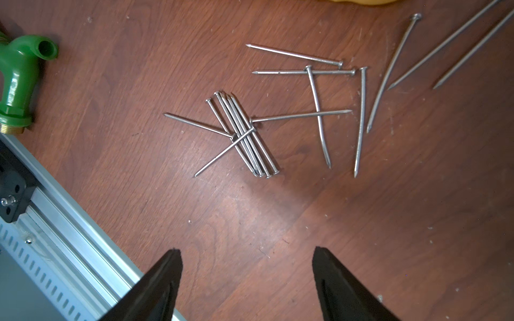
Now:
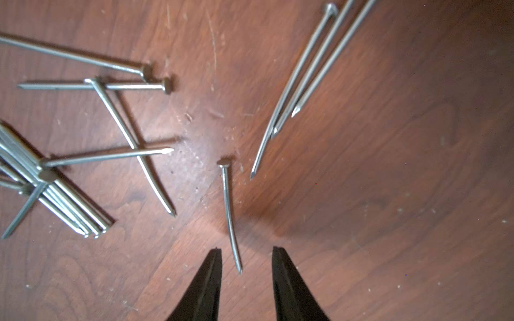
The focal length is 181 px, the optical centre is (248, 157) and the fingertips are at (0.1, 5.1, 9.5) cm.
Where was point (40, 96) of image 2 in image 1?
[262, 79]
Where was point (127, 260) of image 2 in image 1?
[277, 205]
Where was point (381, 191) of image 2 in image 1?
out of view
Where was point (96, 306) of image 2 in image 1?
[236, 248]
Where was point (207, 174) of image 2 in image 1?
[362, 136]
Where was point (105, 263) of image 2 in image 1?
[258, 206]
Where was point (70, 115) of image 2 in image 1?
[277, 91]
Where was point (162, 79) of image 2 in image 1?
[348, 68]
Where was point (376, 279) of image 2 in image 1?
out of view
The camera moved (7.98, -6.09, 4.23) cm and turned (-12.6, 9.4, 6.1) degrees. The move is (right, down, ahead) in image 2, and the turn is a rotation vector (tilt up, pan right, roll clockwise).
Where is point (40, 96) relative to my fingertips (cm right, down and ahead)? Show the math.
Same point in image 1: (262, 79)
Lens distortion: small
With the camera's turn undone = (262, 79) rotated by (12.6, -9.4, -6.1) degrees = (220, 26)
Shift in x = 220 - 40 = 180 px
Pixels from centre = 220 - 248 = -28 px
Depth = (focal length * move right - pixels from centre * move ahead) / shift = (181 * 7.98 - (-28) * 4.23) / 180 = (1444.38 - (-118.44)) / 180 = 1562.82 / 180 = 8.7 cm
Right of the camera = (x - centre x) * depth / focal length = (40 - 248) * 8.7 / 181 = -10.0 cm
Down from the camera = (y - centre y) * depth / focal length = (96 - 157) * 8.7 / 181 = -2.9 cm
Offset = (right, down, depth) - fingertips = (-10.0, -2.9, 8.7) - (0.1, 5.1, 9.5) = (-10.1, -8.0, -0.8) cm
If I closed now, would that point be between the fingertips? no
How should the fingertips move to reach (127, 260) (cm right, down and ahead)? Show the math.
Same point in image 1: (277, 205)
Lens distortion: small
With the camera's turn undone = (277, 205) rotated by (12.6, -9.4, -6.1) degrees = (249, 162)
Shift in x = 249 - 127 = 122 px
Pixels from centre = 249 - 248 = 1 px
Depth = (focal length * move right - pixels from centre * move ahead) / shift = (181 * 7.98 - 1 * 4.23) / 122 = (1444.38 - 4.23) / 122 = 1440.15 / 122 = 11.8 cm
Right of the camera: about -7.9 cm
Down from the camera: about 6.3 cm
Offset = (right, down, depth) - fingertips = (-7.9, 6.3, 11.8) - (0.1, 5.1, 9.5) = (-8.0, 1.2, 2.3) cm
If I closed now, would that point be between the fingertips? no
